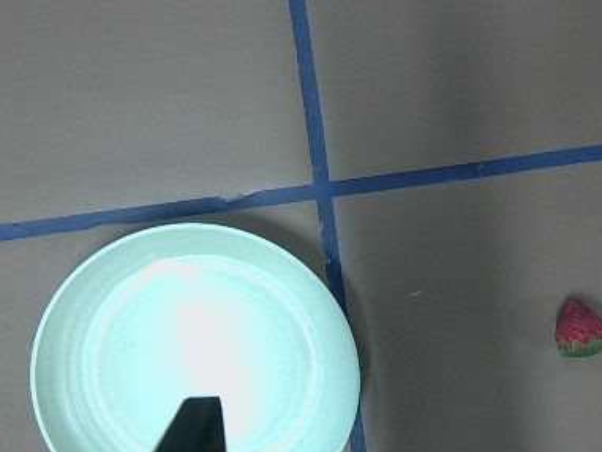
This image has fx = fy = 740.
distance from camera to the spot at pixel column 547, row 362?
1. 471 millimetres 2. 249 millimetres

1.

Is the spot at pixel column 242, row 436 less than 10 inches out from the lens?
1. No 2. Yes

1.

